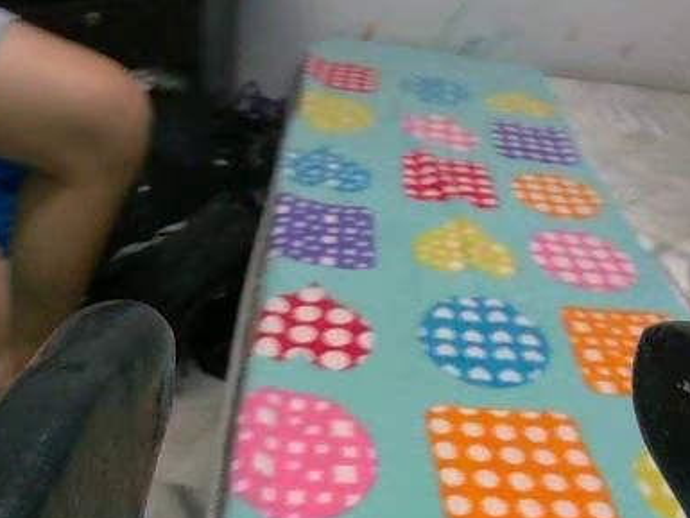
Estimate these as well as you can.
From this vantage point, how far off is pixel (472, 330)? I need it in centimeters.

70.6

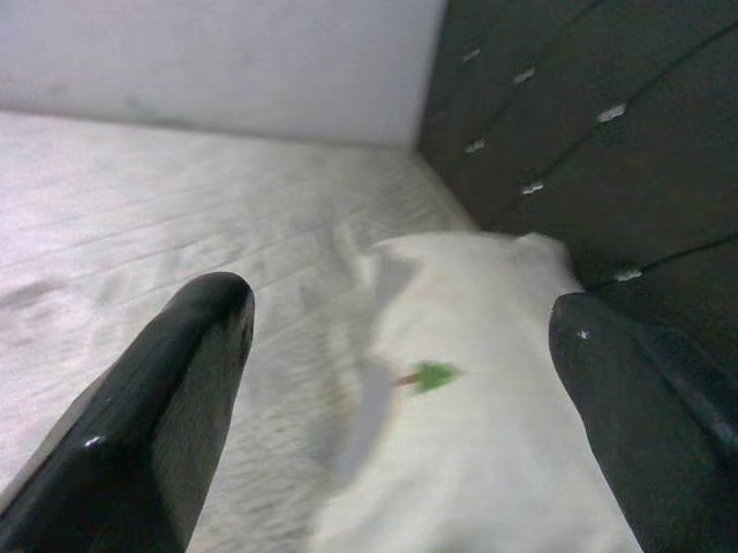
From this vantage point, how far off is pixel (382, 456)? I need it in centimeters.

41.1

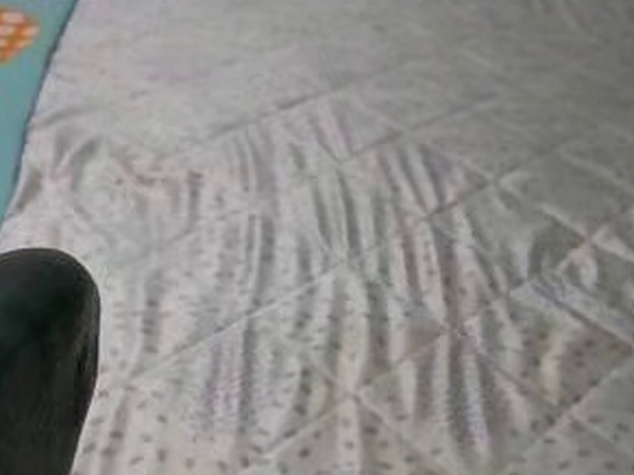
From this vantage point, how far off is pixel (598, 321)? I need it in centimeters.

62.9

